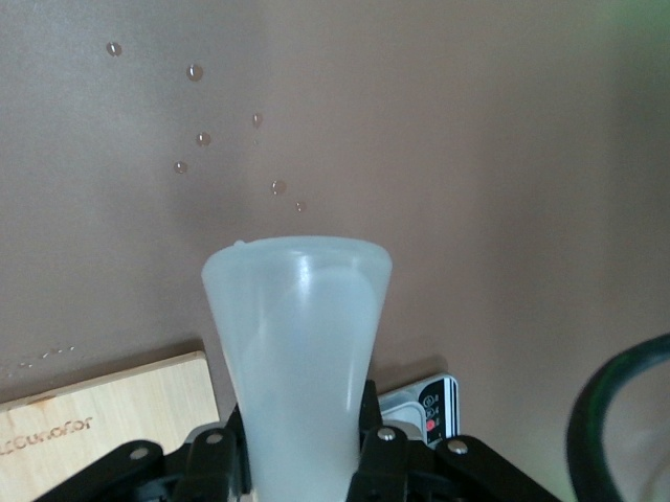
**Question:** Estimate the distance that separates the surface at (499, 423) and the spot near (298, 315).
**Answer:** 18.7 in

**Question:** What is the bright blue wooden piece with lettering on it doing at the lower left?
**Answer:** It's pale tan, not blue, and is lying flat.

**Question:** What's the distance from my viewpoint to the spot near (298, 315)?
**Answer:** 4.8 in

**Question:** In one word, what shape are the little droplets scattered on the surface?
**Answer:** Round

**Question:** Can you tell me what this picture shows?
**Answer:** A translucent whitish tapered piece sits between black gripper parts in front of a grayish-brown surface with water droplets, with a pale wooden piece with lettering, a small silver device with a red button and a dark green curved object around it.

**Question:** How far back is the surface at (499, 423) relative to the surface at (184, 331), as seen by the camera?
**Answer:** 6.9 in

